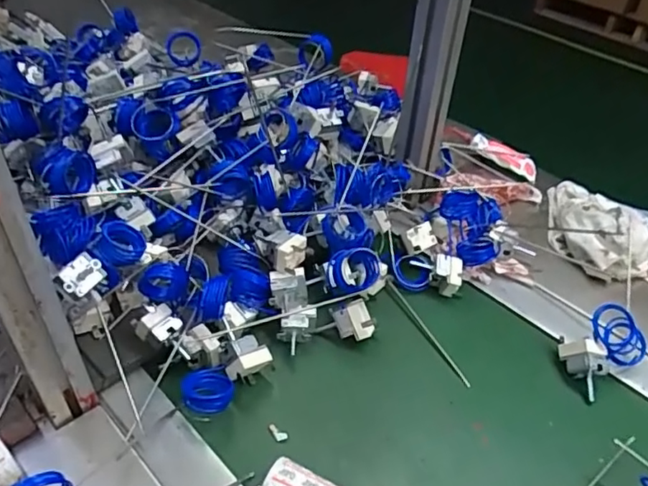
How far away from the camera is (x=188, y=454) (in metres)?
0.488

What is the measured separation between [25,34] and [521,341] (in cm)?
90.7

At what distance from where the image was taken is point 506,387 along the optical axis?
1.912 feet

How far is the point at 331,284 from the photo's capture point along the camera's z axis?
60.2 cm

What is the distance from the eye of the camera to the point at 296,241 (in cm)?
58.4

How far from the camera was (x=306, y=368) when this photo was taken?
1.829 feet

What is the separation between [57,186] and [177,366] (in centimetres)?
21.6

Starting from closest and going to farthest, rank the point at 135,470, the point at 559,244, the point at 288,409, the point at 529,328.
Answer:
the point at 135,470 < the point at 288,409 < the point at 529,328 < the point at 559,244

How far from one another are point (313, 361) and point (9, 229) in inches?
11.71

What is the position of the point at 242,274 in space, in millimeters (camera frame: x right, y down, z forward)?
(-81, 31, 572)

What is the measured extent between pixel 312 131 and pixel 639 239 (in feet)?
1.330

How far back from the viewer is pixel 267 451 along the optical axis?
19.64 inches

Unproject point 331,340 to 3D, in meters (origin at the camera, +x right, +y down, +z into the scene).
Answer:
(0.008, 0.101, 0.593)

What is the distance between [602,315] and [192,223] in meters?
0.419

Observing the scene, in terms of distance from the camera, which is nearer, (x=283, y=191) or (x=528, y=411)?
(x=528, y=411)

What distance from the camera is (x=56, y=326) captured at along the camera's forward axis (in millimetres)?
441

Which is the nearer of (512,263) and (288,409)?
(288,409)

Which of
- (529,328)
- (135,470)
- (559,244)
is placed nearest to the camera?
(135,470)

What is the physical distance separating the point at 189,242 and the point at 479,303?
0.324m

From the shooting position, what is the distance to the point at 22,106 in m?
0.597

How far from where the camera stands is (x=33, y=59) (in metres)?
0.693

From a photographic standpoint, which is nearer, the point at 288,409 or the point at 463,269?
the point at 288,409

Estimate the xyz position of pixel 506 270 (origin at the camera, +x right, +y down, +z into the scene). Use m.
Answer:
(0.212, 0.032, 0.669)
